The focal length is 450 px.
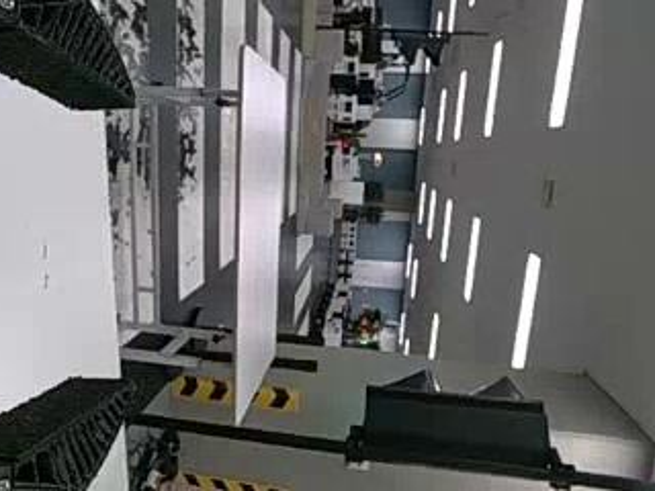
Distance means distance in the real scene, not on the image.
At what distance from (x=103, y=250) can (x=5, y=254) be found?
177 mm

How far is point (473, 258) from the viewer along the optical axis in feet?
20.67

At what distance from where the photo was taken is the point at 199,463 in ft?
8.90

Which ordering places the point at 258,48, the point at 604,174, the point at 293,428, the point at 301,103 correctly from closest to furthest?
the point at 293,428
the point at 604,174
the point at 258,48
the point at 301,103

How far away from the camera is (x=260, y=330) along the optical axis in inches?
67.21

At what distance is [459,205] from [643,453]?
5.32 meters

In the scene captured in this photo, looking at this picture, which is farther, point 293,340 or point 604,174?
point 604,174

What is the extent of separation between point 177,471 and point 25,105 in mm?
2774

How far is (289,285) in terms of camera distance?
6577mm

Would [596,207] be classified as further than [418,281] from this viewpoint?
No

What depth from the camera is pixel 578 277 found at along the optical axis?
347.0 centimetres

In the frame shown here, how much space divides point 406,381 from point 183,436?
1.55 m

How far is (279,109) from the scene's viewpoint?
1700mm

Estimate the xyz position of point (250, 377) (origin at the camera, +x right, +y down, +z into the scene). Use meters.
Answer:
(-0.279, 0.478, 1.595)

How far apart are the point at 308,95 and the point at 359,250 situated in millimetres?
6576

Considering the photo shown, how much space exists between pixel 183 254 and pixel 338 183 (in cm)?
777.6

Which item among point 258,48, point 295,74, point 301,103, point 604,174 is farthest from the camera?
point 301,103

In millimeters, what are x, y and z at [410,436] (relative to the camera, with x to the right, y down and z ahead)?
(333, 774, 1811)

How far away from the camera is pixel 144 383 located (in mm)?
2288

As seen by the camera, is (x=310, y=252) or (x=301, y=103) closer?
(x=301, y=103)

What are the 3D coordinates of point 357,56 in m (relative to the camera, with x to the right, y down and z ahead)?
(0.539, -3.491, 8.171)

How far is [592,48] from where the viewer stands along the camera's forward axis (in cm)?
353.7

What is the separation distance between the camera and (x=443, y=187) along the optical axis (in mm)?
8848
